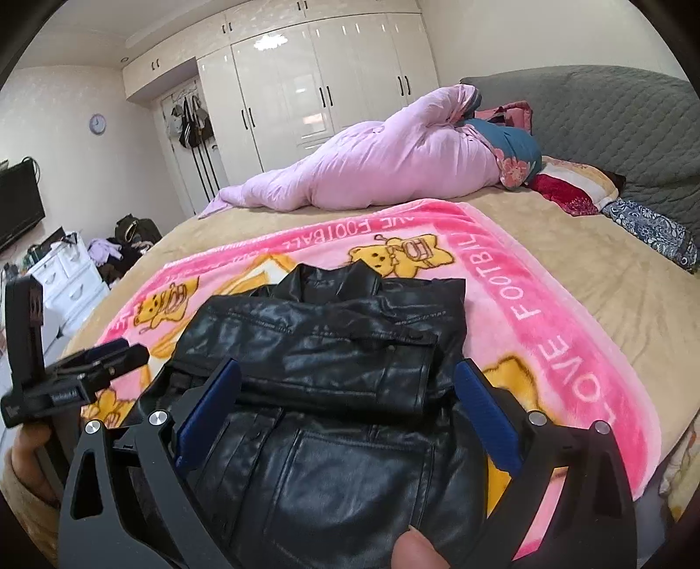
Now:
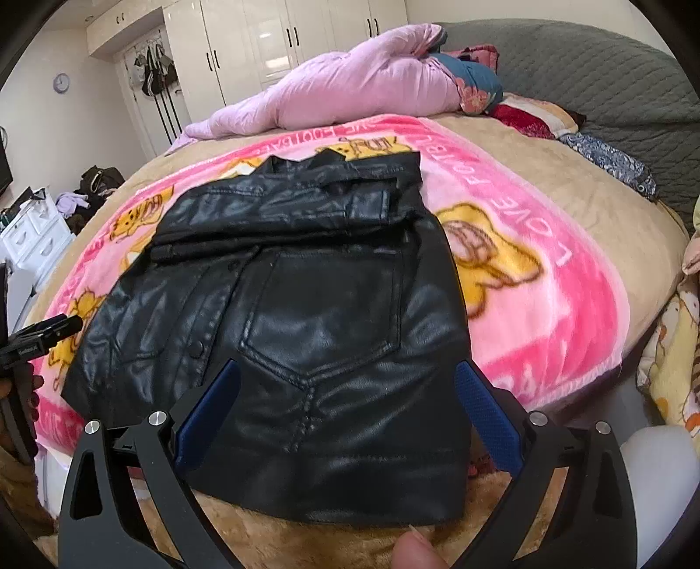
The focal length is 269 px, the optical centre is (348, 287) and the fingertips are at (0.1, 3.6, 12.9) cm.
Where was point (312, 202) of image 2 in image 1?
[340, 364]
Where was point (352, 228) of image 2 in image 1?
[383, 410]
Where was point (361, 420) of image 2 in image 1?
out of view
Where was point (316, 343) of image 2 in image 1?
[336, 549]
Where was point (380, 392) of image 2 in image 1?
out of view
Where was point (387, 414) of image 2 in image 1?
out of view
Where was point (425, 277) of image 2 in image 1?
[453, 493]
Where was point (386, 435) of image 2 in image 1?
out of view
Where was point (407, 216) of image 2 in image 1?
[445, 393]
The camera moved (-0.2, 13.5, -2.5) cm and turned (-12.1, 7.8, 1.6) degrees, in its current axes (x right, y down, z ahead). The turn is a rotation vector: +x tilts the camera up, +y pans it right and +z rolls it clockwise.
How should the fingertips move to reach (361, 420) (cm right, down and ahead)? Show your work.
Same point in image 1: out of view, so can't triangulate
Depth by eye ≈ 14.7 cm
Right of the camera ≈ 0.8 cm
Down from the camera ≈ 8.0 cm
From the fingertips = (right, down, depth) − fingertips = (0.8, 8.0, 14.7) − (0.1, 3.6, 12.9) = (0.7, 4.4, 1.8) cm
Between the fingers? no
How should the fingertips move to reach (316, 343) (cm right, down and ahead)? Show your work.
Same point in image 1: (336, 549)
Lens distortion: too large to triangulate
Depth by eye ≈ 20.1 cm
Right of the camera = (x − centre x) × depth ÷ focal length = (316 − 348) × 20.1 ÷ 269 = -2.4 cm
Down from the camera = (y − centre y) × depth ÷ focal length = (343 − 287) × 20.1 ÷ 269 = 4.2 cm
From the fingertips = (right, down, depth) − fingertips = (-2.4, 4.2, 20.1) − (0.1, 3.6, 12.9) = (-2.5, 0.6, 7.2) cm
Between the fingers? no
